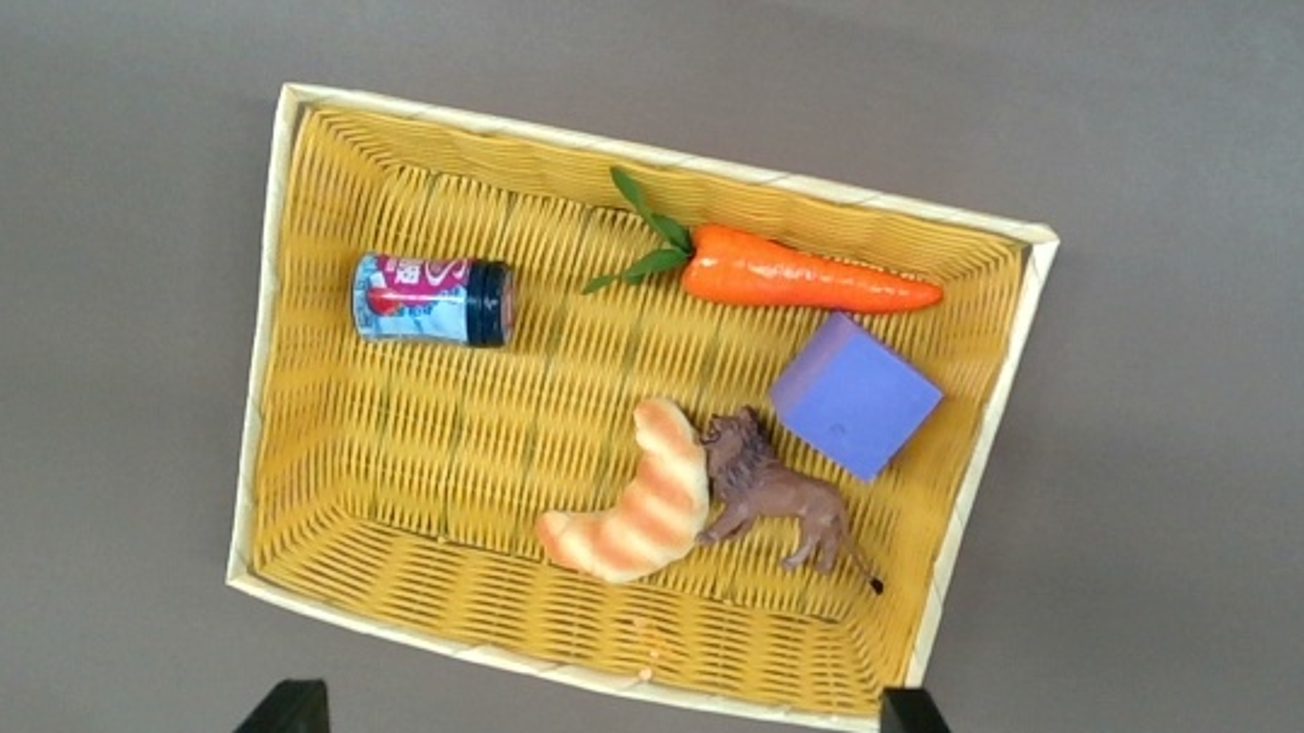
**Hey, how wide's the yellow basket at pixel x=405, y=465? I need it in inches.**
15.0

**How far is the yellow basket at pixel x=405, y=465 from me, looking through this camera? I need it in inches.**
22.1

